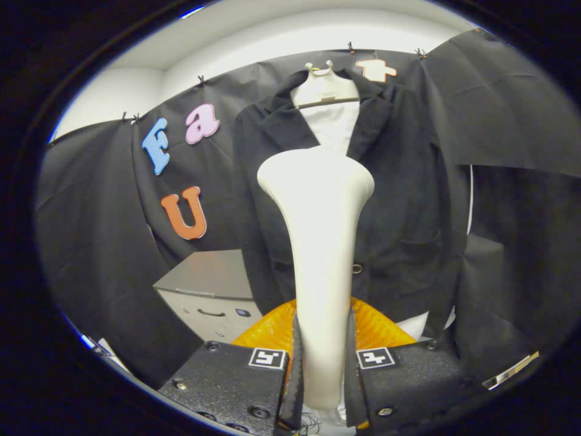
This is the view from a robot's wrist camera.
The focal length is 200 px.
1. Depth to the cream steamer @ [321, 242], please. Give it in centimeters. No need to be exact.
approximately 12 cm
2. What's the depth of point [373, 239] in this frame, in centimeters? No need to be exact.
approximately 32 cm
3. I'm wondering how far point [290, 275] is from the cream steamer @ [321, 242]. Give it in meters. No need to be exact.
approximately 0.27 m
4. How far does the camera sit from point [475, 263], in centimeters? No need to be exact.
approximately 58 cm
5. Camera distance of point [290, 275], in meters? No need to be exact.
approximately 0.37 m
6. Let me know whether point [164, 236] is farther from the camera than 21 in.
yes
